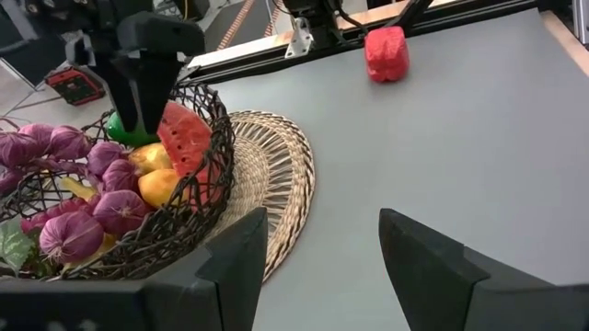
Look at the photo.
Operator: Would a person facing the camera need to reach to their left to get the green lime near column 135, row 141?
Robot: No
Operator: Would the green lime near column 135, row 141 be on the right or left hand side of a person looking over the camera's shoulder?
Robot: Left
